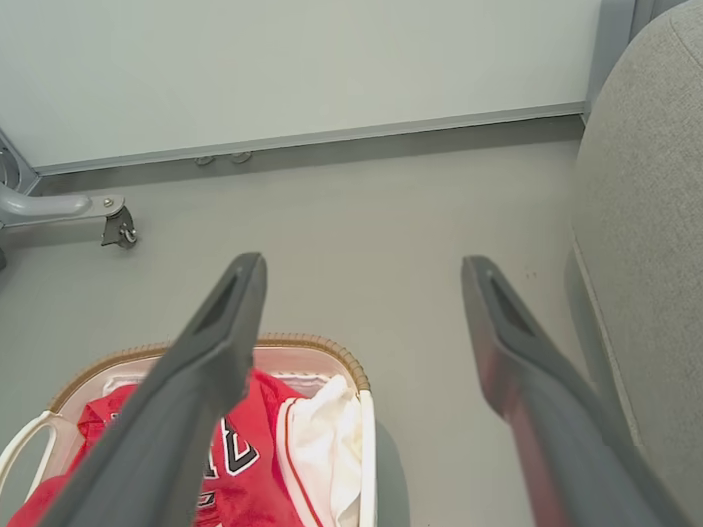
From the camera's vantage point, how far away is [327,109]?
773 millimetres

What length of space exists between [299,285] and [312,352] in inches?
10.56

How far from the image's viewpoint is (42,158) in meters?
0.901

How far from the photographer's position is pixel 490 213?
0.726m

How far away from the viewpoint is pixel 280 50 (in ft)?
2.327

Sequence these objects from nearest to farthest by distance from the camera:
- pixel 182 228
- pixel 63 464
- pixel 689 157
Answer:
pixel 689 157 < pixel 63 464 < pixel 182 228

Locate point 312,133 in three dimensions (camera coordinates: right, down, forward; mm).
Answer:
(-65, -214, 808)

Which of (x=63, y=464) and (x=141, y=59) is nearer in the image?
(x=63, y=464)

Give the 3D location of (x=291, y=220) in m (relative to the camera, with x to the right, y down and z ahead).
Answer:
(-0.099, -0.071, 0.801)

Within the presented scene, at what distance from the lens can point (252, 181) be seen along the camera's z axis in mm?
893

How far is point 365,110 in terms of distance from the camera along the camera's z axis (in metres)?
0.768

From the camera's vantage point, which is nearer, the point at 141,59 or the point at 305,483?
the point at 305,483

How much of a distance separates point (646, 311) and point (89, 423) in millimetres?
485

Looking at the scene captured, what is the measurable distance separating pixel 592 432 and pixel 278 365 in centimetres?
42.1

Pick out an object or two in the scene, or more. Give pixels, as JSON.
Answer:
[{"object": "basket", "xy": [7, 470]}]

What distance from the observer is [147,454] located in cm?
6.5

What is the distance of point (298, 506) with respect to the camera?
0.380 metres

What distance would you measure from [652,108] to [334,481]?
36.6 cm
